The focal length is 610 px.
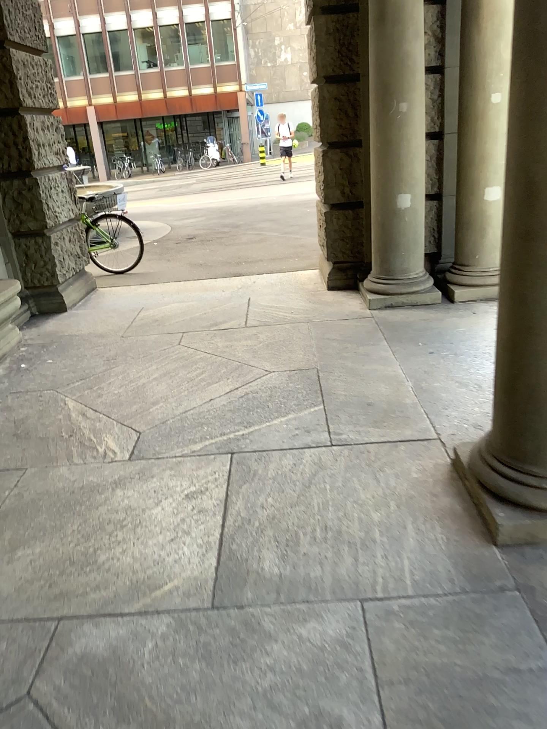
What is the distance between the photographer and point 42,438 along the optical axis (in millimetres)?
3215

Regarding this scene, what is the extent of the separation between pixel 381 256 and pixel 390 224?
270mm

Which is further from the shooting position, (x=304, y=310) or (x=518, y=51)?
(x=304, y=310)

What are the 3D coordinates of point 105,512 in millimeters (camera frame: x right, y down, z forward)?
(-694, 650, 2523)

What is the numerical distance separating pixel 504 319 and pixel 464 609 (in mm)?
962

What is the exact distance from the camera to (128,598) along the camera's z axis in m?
2.05

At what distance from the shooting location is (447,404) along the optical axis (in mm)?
3174

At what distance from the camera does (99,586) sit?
6.93 feet

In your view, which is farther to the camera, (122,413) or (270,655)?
(122,413)

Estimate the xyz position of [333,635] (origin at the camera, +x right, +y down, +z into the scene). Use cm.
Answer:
(18, 84, 183)

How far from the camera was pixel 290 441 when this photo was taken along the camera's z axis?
2977 millimetres

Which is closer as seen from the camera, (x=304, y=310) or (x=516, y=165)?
(x=516, y=165)

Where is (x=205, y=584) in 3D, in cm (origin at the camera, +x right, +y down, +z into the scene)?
(-23, 78, 208)

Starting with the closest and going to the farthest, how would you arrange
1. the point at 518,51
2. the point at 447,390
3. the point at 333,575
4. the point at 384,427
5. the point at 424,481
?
1. the point at 518,51
2. the point at 333,575
3. the point at 424,481
4. the point at 384,427
5. the point at 447,390

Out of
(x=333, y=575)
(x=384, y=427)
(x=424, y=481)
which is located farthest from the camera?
(x=384, y=427)

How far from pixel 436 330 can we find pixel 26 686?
10.9 feet

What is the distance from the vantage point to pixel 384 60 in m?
4.47

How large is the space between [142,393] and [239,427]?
2.67ft

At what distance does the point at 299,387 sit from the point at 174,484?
1.11 metres

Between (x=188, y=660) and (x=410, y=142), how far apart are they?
4.02 m

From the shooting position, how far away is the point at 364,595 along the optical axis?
6.48 feet

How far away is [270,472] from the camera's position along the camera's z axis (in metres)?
2.72

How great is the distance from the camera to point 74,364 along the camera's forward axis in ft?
14.0
